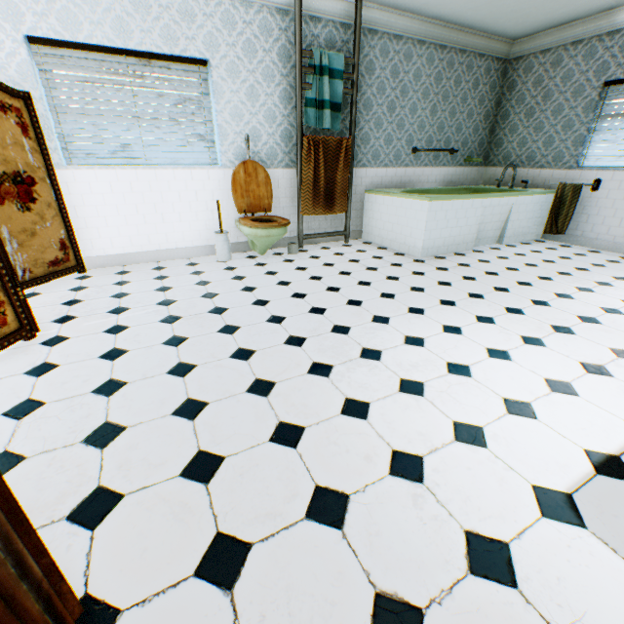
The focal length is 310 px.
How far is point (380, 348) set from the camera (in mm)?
2312

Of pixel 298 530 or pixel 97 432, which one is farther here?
pixel 97 432

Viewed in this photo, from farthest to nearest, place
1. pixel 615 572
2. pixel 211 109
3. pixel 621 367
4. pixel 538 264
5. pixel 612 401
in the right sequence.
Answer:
1. pixel 538 264
2. pixel 211 109
3. pixel 621 367
4. pixel 612 401
5. pixel 615 572

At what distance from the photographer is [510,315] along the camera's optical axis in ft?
9.29

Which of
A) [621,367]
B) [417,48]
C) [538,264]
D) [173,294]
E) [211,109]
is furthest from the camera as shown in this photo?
[417,48]

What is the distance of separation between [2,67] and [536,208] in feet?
24.0

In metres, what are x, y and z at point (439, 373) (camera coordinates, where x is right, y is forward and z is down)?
(0.83, 2.04, 0.40)

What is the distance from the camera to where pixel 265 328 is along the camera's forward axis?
2.59 metres

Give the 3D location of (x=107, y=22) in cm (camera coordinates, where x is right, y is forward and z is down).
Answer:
(-213, 325, -301)

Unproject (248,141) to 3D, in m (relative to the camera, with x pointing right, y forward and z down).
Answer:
(-0.85, 4.17, -2.27)

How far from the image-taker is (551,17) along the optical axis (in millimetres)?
4586

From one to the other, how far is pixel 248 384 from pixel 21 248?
306 cm

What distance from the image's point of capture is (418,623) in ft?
3.04

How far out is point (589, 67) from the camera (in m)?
4.75

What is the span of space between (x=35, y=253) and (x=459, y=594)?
439cm

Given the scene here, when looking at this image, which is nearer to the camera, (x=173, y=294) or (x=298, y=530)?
(x=298, y=530)

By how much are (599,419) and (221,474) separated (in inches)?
77.4

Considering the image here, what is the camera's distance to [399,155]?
17.8ft

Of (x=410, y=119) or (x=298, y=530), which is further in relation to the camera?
(x=410, y=119)

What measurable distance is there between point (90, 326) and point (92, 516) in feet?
6.08

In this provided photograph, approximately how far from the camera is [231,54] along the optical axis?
3822 mm

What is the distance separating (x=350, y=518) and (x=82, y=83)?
4.69m

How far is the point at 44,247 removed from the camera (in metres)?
3.39
